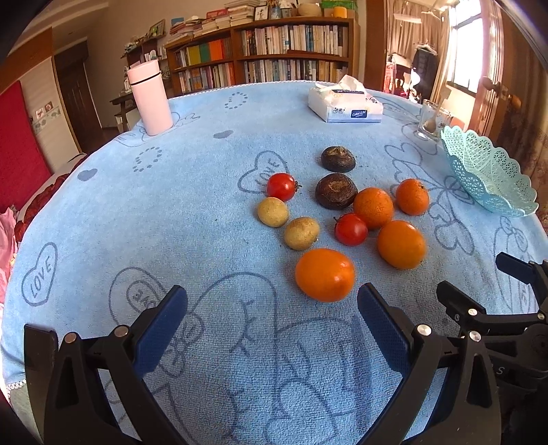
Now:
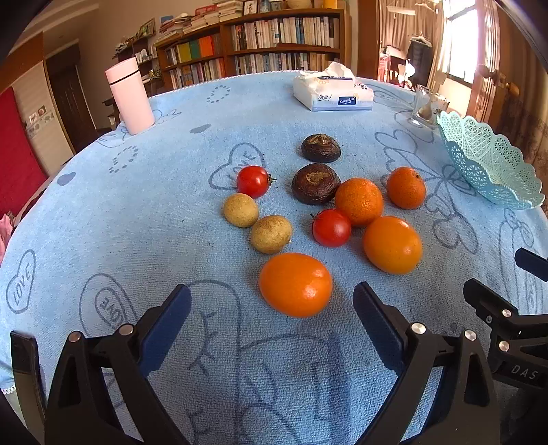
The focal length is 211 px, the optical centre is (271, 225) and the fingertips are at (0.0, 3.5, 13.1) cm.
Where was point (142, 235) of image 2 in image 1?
[176, 231]
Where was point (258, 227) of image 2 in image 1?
[292, 226]
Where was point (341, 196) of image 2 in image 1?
[360, 202]
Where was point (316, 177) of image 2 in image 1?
[337, 185]
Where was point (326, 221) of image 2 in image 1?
[347, 224]
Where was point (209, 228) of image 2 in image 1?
[243, 227]
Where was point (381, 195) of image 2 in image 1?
[391, 203]
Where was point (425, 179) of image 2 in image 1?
[428, 189]
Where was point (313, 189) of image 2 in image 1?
[335, 196]
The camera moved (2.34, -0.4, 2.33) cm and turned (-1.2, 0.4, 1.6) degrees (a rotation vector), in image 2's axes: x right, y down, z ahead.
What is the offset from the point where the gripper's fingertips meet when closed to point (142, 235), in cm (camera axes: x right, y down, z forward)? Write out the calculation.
Match in image 1: (176, 231)
Lens distortion: too large to triangulate
Estimated depth ≈ 16.4 cm
Right of the camera ≈ -11.5 cm
Down from the camera ≈ 0.9 cm
Offset = (right, down, depth) − fingertips = (-11.5, 0.9, 16.4) − (0.0, 3.5, 13.1) = (-11.5, -2.6, 3.3) cm
Between the fingers? no
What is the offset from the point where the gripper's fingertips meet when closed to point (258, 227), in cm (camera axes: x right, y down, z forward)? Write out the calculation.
Match in image 1: (292, 226)
Lens distortion: small
Without the rotation = (292, 226) rotated by (1.2, -0.4, -1.6) degrees = (290, 221)
Shift in x = 290 − 258 = 32 px
Pixels from centre = 290 − 271 = 19 px
Depth = (focal length × move right − pixels from centre × move ahead) / shift = (211 × 2.34 − 19 × 2.33) / 32 = (493.74 − 44.27) / 32 = 449.47 / 32 = 14.0 cm
Right of the camera = (x − centre x) × depth / focal length = (258 − 271) × 14.0 / 211 = -0.9 cm
Down from the camera = (y − centre y) × depth / focal length = (227 − 225) × 14.0 / 211 = 0.1 cm
Offset = (right, down, depth) − fingertips = (-0.9, 0.1, 14.0) − (0.0, 3.5, 13.1) = (-0.9, -3.4, 0.9) cm
Between the fingers? no
